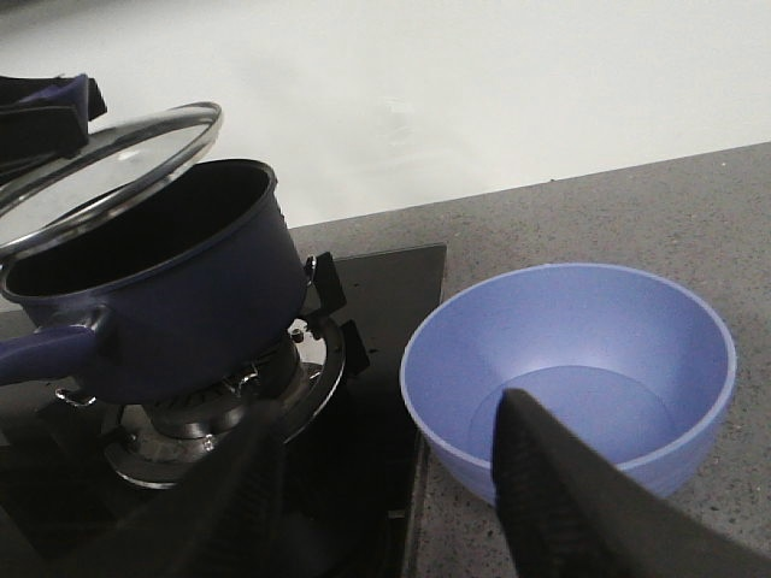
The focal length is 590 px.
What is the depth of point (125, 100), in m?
0.602
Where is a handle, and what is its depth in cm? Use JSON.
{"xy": [49, 354], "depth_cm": 26.6}
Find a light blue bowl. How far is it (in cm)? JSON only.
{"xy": [614, 346], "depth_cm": 32.0}
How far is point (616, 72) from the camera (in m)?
0.551
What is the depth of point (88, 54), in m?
0.581
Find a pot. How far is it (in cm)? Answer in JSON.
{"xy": [166, 279], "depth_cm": 30.2}
